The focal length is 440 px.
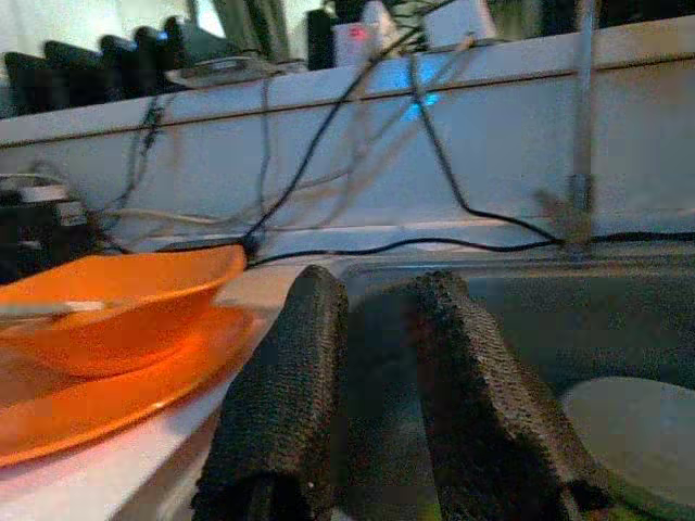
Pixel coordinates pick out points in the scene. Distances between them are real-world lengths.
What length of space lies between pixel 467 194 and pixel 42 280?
0.45m

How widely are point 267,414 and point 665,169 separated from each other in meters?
0.56

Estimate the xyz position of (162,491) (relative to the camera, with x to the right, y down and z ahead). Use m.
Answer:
(-0.083, 0.106, 0.192)

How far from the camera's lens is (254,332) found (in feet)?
1.17

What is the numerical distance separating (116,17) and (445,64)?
2.966 ft

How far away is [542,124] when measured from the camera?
48.4cm

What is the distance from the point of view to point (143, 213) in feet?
2.11

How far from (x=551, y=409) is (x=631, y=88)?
522 mm

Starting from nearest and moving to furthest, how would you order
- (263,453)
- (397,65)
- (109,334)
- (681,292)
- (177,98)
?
(263,453) → (109,334) → (681,292) → (397,65) → (177,98)

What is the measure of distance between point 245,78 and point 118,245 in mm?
314

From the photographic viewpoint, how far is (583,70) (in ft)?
1.40

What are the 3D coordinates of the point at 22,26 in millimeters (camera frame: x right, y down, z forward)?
(-604, -424, 804)

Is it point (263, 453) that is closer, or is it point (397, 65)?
point (263, 453)

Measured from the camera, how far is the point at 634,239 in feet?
1.60

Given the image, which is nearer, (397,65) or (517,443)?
(517,443)

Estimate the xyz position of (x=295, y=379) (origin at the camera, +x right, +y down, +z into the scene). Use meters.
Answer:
(-0.008, 0.019, 0.065)

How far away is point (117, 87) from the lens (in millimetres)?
678

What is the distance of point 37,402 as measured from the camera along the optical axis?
269 millimetres

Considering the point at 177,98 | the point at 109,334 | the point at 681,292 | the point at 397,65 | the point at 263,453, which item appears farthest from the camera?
the point at 177,98

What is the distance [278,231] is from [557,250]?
355 millimetres

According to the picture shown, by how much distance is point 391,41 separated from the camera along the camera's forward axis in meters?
0.52

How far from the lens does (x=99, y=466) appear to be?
0.707ft

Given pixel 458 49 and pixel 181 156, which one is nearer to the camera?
pixel 458 49
